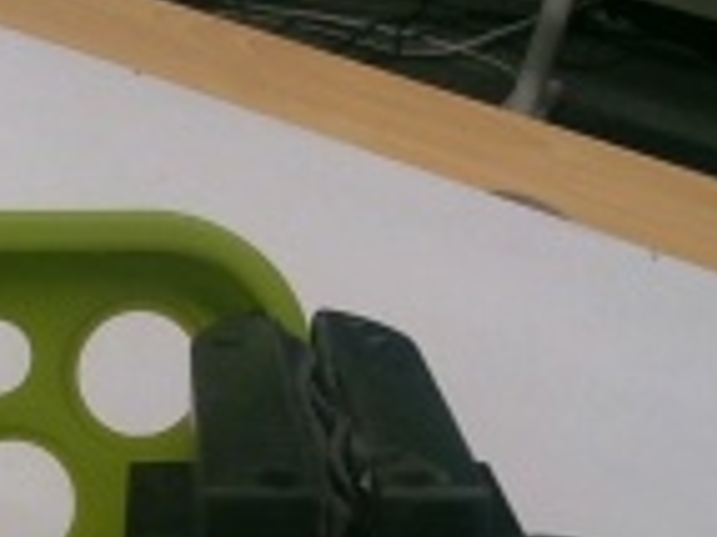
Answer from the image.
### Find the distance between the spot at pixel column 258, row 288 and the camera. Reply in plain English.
Its depth is about 3.5 in.

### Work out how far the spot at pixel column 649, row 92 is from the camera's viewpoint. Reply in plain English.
It's 76.8 in away.

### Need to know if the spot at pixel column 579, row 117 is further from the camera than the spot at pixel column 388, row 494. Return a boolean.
True

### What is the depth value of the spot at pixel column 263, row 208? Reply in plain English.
The depth is 14.4 in.

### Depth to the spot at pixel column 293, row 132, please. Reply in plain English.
It's about 15.9 in away.

